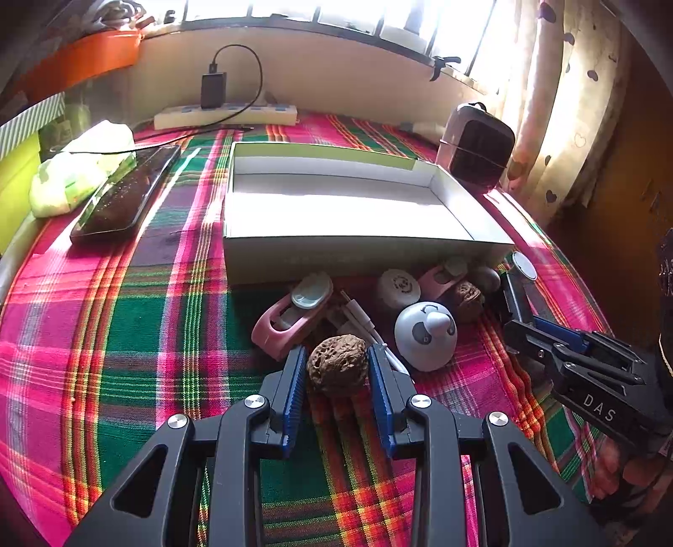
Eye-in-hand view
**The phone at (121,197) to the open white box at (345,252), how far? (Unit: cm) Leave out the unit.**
20.3

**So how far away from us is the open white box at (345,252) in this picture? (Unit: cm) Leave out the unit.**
14.9

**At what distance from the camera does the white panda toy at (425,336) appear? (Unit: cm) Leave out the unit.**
13.2

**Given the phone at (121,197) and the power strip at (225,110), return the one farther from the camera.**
power strip

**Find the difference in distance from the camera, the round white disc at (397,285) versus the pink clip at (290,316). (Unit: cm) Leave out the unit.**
3.0

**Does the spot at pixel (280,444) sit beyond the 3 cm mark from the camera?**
yep

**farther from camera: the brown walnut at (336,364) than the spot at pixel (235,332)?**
nope

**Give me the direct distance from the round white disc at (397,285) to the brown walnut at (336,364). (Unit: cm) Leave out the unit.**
6.7

